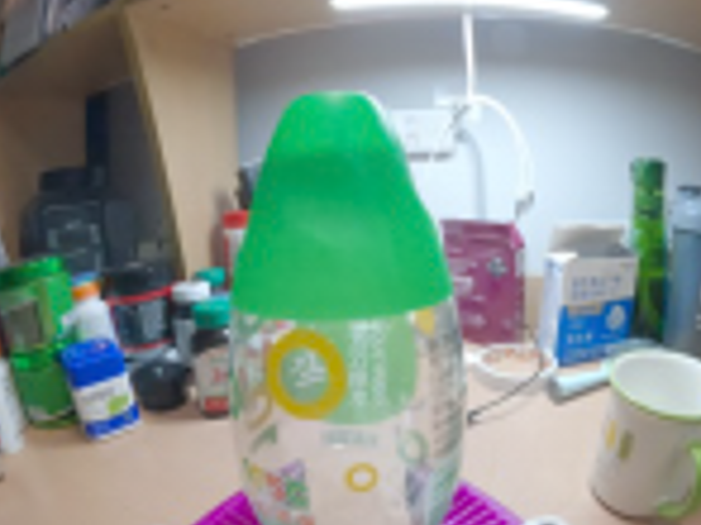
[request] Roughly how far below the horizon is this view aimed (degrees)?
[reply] 11
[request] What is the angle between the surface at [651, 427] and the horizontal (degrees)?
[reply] 85
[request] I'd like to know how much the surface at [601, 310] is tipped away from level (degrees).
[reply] 90
